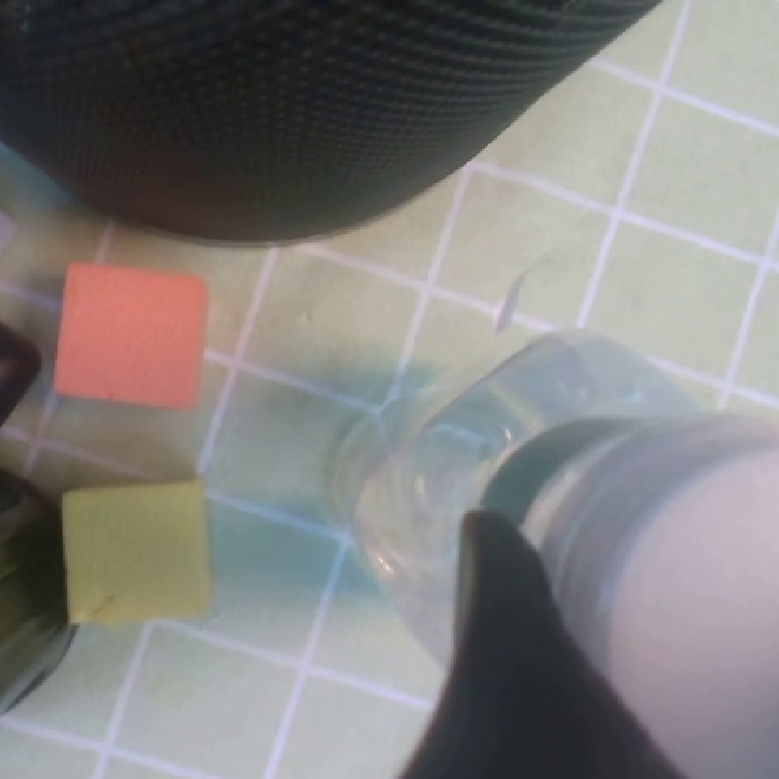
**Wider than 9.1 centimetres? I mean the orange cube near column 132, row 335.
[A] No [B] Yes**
A

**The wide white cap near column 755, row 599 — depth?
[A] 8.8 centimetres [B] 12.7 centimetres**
A

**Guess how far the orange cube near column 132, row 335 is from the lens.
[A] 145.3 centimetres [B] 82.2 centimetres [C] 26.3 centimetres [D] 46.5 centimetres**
C

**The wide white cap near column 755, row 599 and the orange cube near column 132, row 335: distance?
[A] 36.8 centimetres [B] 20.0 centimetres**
B

